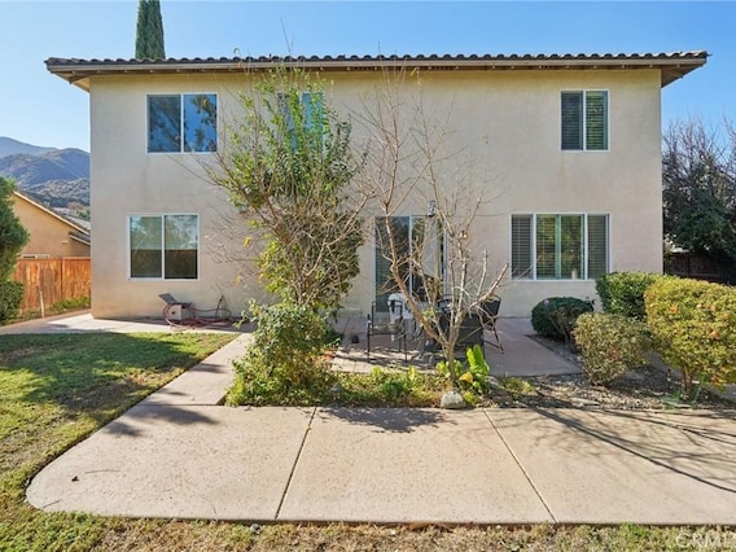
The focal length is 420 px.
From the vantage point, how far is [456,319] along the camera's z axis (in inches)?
200

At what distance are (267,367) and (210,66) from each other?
8432 mm

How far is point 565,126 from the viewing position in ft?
35.4

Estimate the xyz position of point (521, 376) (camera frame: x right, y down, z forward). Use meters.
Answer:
(2.19, 1.43, 5.91)

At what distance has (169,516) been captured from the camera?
9.16ft

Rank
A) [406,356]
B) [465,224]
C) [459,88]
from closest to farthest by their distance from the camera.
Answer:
[465,224] < [406,356] < [459,88]

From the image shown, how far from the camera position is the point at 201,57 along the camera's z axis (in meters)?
10.1

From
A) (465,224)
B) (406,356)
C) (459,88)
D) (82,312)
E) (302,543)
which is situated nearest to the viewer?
(302,543)

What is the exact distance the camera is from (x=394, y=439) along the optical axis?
3929 mm

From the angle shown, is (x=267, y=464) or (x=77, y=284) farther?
(x=77, y=284)

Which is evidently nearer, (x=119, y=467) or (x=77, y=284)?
(x=119, y=467)

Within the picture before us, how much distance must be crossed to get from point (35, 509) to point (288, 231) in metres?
4.38

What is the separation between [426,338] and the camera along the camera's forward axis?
698cm

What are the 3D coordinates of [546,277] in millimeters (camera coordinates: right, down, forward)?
(4626, 50, 10752)

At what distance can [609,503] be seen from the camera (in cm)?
290

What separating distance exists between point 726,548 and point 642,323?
11.1ft

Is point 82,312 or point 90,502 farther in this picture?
point 82,312

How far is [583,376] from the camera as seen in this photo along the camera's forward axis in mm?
5880

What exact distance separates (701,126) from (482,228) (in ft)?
31.8

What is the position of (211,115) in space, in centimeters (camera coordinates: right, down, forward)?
(-402, -413, 1078)

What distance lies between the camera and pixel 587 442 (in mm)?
3851

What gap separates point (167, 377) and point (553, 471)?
4.92 m

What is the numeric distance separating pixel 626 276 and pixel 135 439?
26.0 feet
